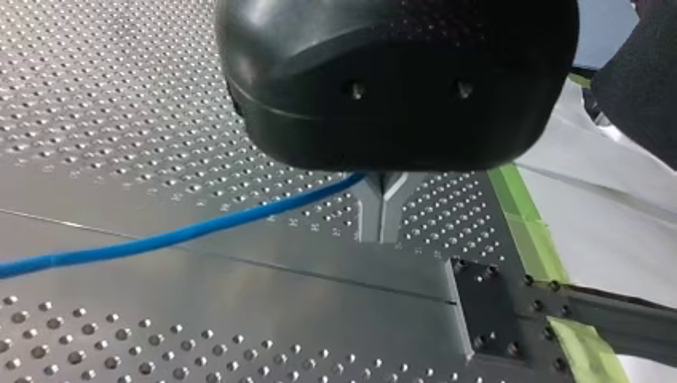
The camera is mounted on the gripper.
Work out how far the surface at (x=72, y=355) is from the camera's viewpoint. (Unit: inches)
11.3 in
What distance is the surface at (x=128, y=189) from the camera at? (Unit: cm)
39.7 cm
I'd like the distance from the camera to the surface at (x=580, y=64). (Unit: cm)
104.3 cm
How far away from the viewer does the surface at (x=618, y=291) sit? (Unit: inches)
19.9 in
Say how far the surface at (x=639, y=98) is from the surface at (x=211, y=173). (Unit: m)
0.803 m
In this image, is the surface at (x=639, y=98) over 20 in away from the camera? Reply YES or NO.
YES
